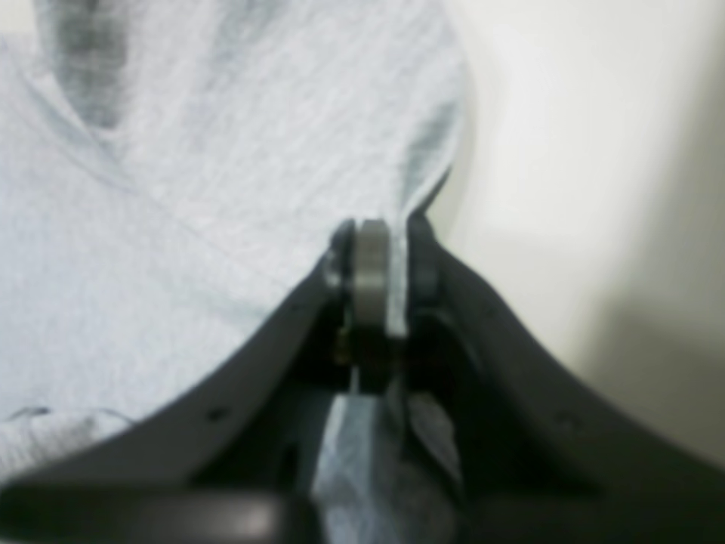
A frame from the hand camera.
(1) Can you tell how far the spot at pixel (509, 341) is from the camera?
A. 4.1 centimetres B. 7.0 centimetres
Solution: B. 7.0 centimetres
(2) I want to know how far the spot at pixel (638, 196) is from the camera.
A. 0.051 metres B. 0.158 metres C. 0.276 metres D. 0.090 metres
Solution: D. 0.090 metres
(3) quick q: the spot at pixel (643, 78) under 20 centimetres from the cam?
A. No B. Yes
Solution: B. Yes
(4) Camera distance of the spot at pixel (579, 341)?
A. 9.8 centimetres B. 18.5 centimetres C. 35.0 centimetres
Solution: A. 9.8 centimetres
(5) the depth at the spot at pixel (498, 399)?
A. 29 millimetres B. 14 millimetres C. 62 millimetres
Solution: C. 62 millimetres
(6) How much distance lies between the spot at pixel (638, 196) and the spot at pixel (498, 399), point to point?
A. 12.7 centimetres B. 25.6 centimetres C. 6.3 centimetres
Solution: C. 6.3 centimetres
